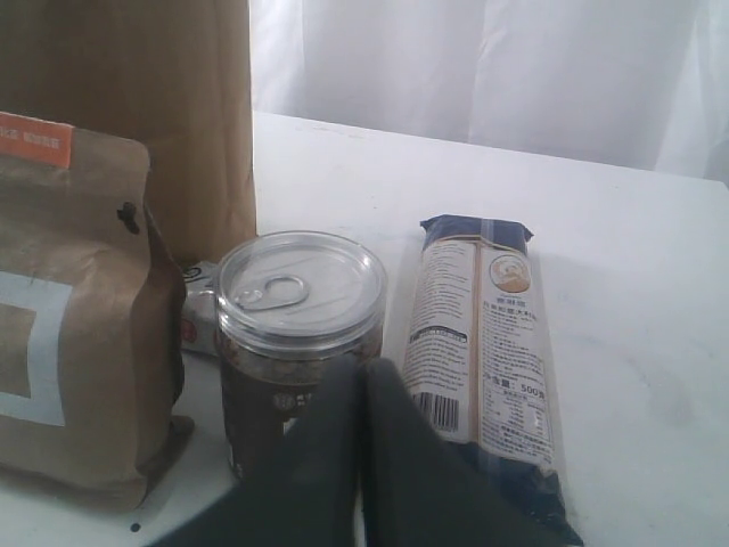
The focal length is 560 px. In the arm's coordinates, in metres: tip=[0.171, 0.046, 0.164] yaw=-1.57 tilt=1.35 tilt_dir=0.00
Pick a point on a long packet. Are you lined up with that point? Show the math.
Long packet: pixel (484, 331)
Going straight down, the gripper lands: below the picture
Offset right in the picture ≈ 0.086 m
Offset up in the picture ≈ 0.203 m
Picture right, in the arm's axes = (cos(yaw), sin(yaw)) = (cos(-1.57), sin(-1.57)) = (0.001, -1.000)
Picture up, in the arm's axes = (-sin(yaw), cos(yaw)) = (1.000, 0.001)
Move = offset right * picture right + offset up * picture up = 0.086 * (0.001, -1.000) + 0.203 * (1.000, 0.001) = (0.203, -0.086) m
Target = tip + move = (0.171, 0.046) + (0.203, -0.086) = (0.374, -0.040) m
Length of the move = sqrt(0.203^2 + (-0.086)^2) = 0.220 m
Lined up (within 0.02 m)? 0.220 >= 0.02, so no
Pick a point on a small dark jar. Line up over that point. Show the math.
Small dark jar: pixel (297, 354)
Going straight down, the gripper lands: below the picture
Offset right in the picture ≈ -0.025 m
Offset up in the picture ≈ 0.091 m
Picture right, in the arm's axes = (cos(yaw), sin(yaw)) = (cos(-1.57), sin(-1.57)) = (0.001, -1.000)
Picture up, in the arm's axes = (-sin(yaw), cos(yaw)) = (1.000, 0.001)
Move = offset right * picture right + offset up * picture up = -0.025 * (0.001, -1.000) + 0.091 * (1.000, 0.001) = (0.091, 0.025) m
Target = tip + move = (0.171, 0.046) + (0.091, 0.025) = (0.262, 0.071) m
Length of the move = sqrt(0.091^2 + 0.025^2) = 0.094 m
Lined up before moving (within 0.02 m)? 0.094 >= 0.02, so no
